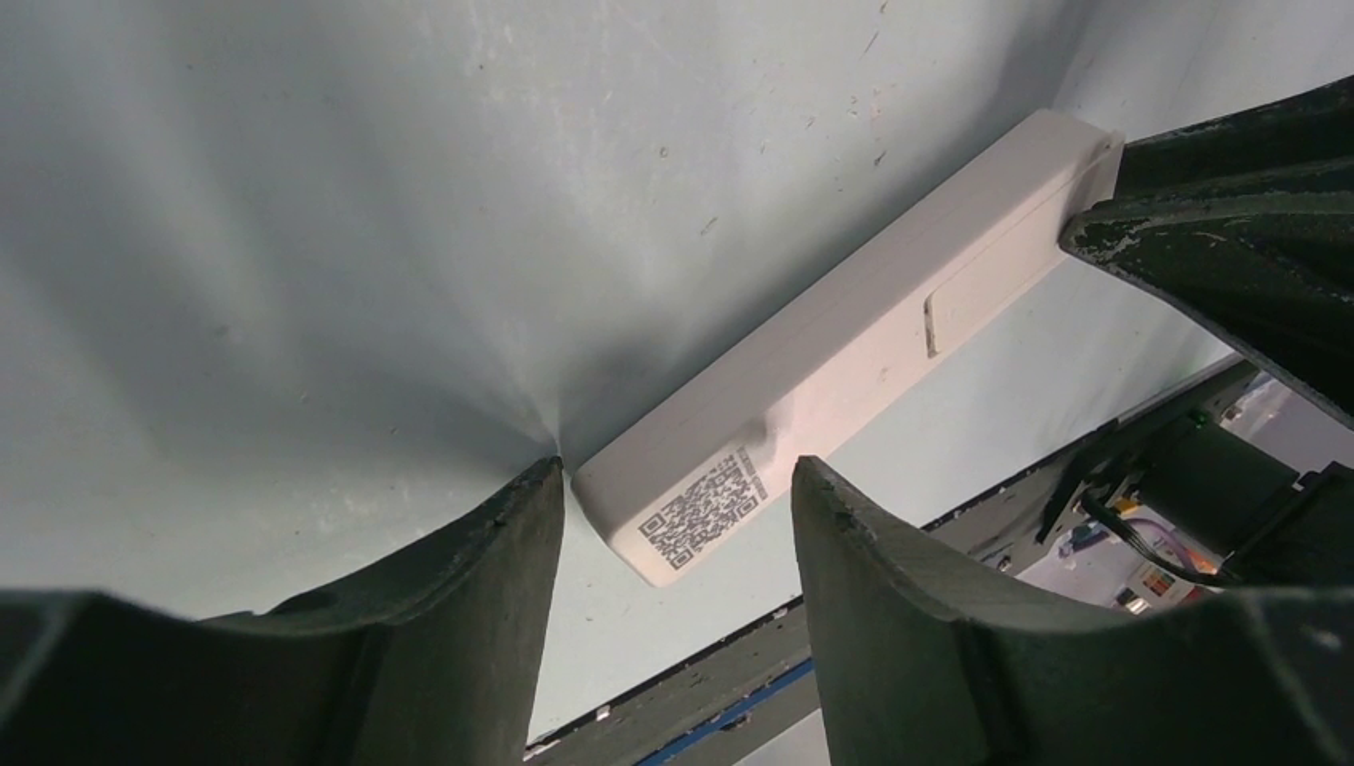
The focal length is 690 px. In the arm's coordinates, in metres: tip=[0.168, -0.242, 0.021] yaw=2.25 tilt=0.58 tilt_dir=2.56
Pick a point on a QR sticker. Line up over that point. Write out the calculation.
QR sticker: pixel (693, 519)
Spot straight below the gripper: (675, 471)
Gap right in the image ≈ 0.001 m
Gap up in the image ≈ -0.010 m
Image right, in the arm's axes = (cos(yaw), sin(yaw)) = (cos(2.25), sin(2.25)) = (-0.628, 0.778)
Image up, in the arm's axes = (-sin(yaw), cos(yaw)) = (-0.778, -0.628)
Move = gap right × image right + gap up × image up = 0.001 × (-0.628, 0.778) + (-0.010) × (-0.778, -0.628) = (0.007, 0.007) m
Target = tip + move = (0.168, -0.242) + (0.007, 0.007) = (0.175, -0.235) m
Length of the move = √(0.007² + 0.007²) = 0.010 m
Lined up before moving (within 0.02 m)? 0.010 < 0.02, so yes
